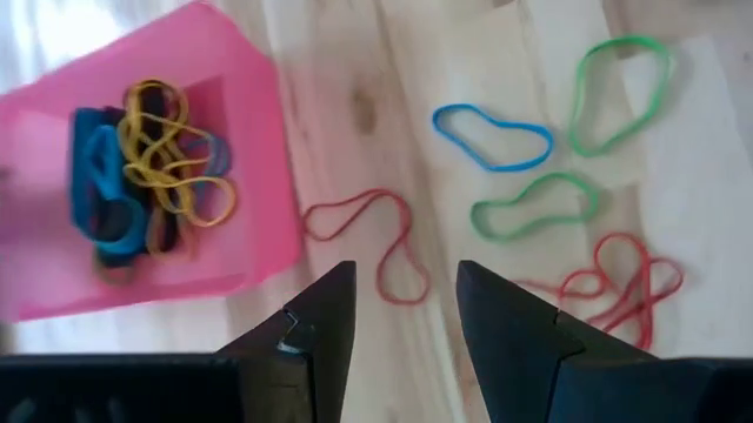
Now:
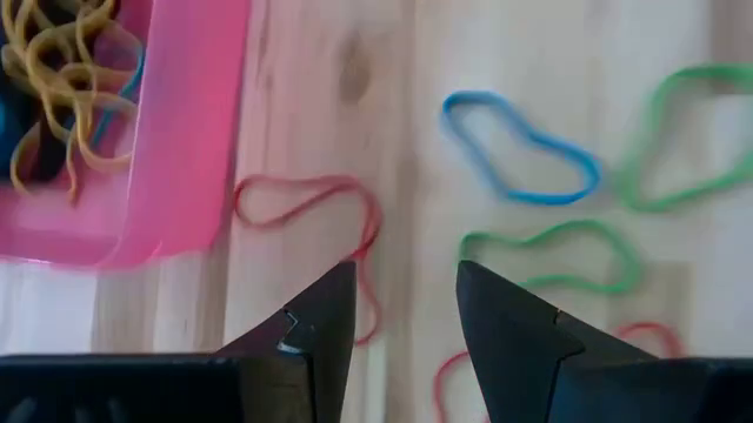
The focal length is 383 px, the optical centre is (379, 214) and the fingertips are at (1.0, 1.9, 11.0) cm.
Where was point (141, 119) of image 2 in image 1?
[226, 184]
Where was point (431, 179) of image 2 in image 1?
[437, 172]
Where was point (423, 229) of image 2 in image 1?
[441, 210]
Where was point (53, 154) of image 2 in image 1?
[172, 227]
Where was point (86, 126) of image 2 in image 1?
[189, 202]
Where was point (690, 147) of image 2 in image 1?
[613, 101]
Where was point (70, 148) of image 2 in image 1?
[182, 220]
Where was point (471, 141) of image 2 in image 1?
[457, 139]
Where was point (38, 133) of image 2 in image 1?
[159, 215]
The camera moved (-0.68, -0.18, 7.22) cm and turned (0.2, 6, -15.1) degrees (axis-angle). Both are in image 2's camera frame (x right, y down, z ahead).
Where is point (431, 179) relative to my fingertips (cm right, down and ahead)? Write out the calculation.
In image 1: (437, 172)
Lens distortion: small
Corrected for the turn = (437, 172) rotated by (-0.2, -6, 15.1) degrees = (406, 185)
Disparity in x = 406 - 431 = -25 px
Pixels from centre = 406 - 379 = 27 px
Depth = (focal length * move right - pixels from centre * move ahead) / disparity = (383 * (-0.68) - 27 * 7.22) / (-25) = (-260.44 - 194.94) / (-25) = -455.38 / (-25) = 18.2 cm
Right of the camera = (x - centre x) * depth / focal length = (431 - 379) * 18.2 / 383 = 2.5 cm
Down from the camera = (y - centre y) * depth / focal length = (179 - 214) * 18.2 / 383 = -1.7 cm
From the fingertips = (right, down, depth) - fingertips = (2.5, -1.7, 18.2) - (1.0, 1.9, 11.0) = (1.5, -3.6, 7.2) cm
Between the fingers? no
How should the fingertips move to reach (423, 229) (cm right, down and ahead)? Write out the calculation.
In image 1: (441, 210)
Lens distortion: small
Corrected for the turn = (441, 210) rotated by (-0.2, -6, 15.1) degrees = (400, 222)
Disparity in x = 400 - 423 = -23 px
Pixels from centre = 400 - 379 = 21 px
Depth = (focal length * move right - pixels from centre * move ahead) / disparity = (383 * (-0.68) - 21 * 7.22) / (-23) = (-260.44 - 151.62) / (-23) = -412.06 / (-23) = 17.9 cm
Right of the camera = (x - centre x) * depth / focal length = (423 - 379) * 17.9 / 383 = 2.1 cm
Down from the camera = (y - centre y) * depth / focal length = (229 - 214) * 17.9 / 383 = 0.7 cm
From the fingertips = (right, down, depth) - fingertips = (2.1, 0.7, 17.9) - (1.0, 1.9, 11.0) = (1.1, -1.2, 6.9) cm
Between the fingers? no
